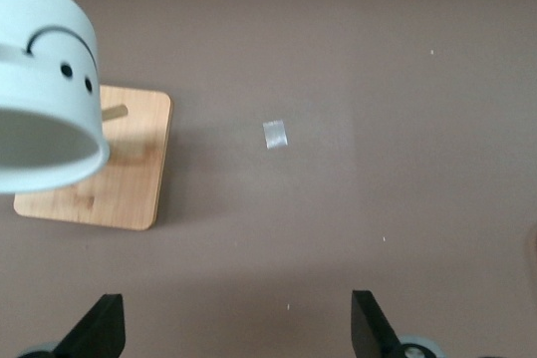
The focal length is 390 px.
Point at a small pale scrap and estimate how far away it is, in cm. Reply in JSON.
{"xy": [275, 134], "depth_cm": 45.6}
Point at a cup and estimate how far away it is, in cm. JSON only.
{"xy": [14, 101], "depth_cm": 16.0}
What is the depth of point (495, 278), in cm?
43.5
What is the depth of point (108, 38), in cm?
47.1
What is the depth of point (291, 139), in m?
0.456
